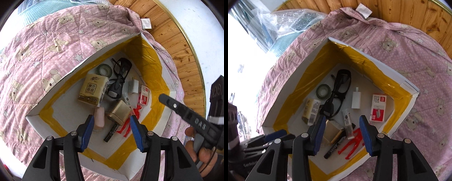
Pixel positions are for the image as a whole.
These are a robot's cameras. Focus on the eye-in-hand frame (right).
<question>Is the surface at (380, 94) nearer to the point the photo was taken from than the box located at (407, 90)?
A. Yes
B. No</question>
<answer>B. No</answer>
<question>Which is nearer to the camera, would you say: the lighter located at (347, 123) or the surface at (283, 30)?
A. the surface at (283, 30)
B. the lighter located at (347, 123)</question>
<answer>B. the lighter located at (347, 123)</answer>
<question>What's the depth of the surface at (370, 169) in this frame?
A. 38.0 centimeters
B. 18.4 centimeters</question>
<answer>B. 18.4 centimeters</answer>
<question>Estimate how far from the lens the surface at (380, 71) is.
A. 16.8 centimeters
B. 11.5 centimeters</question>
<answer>A. 16.8 centimeters</answer>
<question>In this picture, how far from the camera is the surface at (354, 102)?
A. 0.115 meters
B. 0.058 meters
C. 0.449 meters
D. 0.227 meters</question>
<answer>D. 0.227 meters</answer>
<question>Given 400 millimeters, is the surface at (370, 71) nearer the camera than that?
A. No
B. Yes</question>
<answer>B. Yes</answer>
